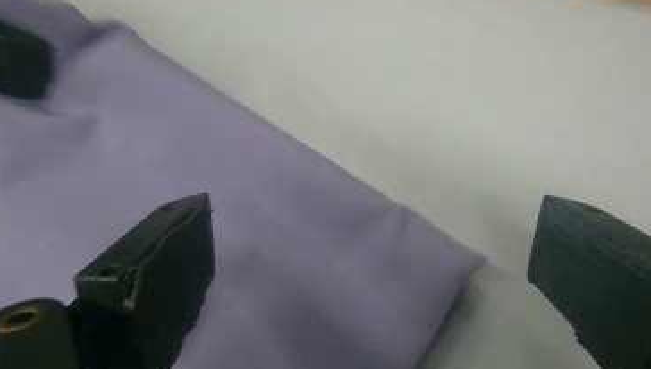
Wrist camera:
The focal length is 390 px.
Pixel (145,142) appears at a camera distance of 7.2 in.
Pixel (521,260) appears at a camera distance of 4.8 in.
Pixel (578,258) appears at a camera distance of 3.0 in.
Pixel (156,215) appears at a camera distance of 3.2 in.
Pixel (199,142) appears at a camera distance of 6.9 in.
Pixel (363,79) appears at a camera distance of 7.1 in.
